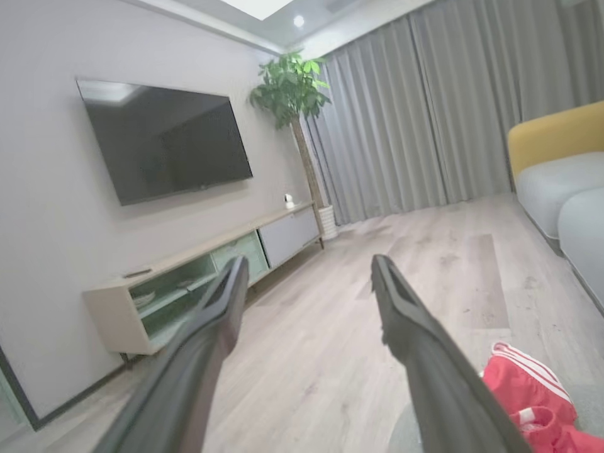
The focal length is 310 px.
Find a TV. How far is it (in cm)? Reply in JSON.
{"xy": [166, 129], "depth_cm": 203.8}
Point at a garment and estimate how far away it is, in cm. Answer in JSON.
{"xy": [524, 384], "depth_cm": 35.3}
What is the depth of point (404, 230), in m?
2.941
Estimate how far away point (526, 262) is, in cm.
156.5
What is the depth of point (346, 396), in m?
1.027
